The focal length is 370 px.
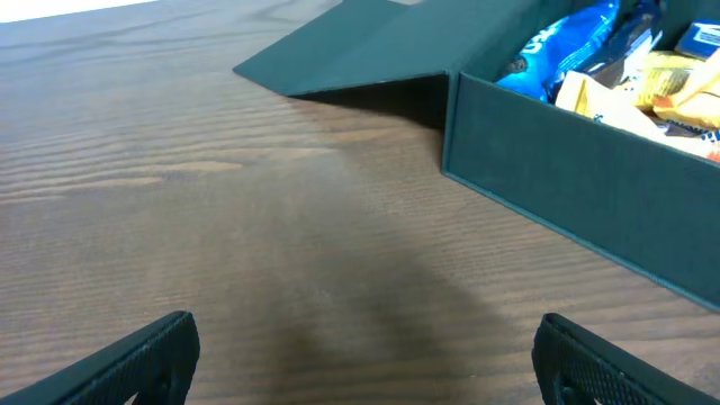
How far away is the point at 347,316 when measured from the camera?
0.206m

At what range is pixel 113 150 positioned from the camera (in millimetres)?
305

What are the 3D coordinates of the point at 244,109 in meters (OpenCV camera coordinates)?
(-0.106, -0.084, 0.326)

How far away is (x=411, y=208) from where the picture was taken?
24.8 centimetres

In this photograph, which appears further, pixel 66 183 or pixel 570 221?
pixel 66 183

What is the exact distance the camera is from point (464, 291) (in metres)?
0.210

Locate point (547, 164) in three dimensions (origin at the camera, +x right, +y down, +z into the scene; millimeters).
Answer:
(108, -23, 213)

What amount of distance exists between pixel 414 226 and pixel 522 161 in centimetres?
7.7

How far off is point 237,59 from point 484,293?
33.0 cm

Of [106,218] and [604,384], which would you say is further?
[106,218]

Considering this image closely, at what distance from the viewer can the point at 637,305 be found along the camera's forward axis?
199mm

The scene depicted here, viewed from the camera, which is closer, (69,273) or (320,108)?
(69,273)

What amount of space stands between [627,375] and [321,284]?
17.2cm

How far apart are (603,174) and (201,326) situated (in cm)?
23.8

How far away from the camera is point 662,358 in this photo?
0.183 m

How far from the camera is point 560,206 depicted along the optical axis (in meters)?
0.223

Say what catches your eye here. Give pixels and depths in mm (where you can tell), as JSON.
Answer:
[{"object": "container wall", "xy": [574, 147], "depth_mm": 196}, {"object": "lid", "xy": [371, 51]}, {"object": "packets", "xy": [585, 46], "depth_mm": 256}]

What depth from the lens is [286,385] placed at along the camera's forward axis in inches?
7.33
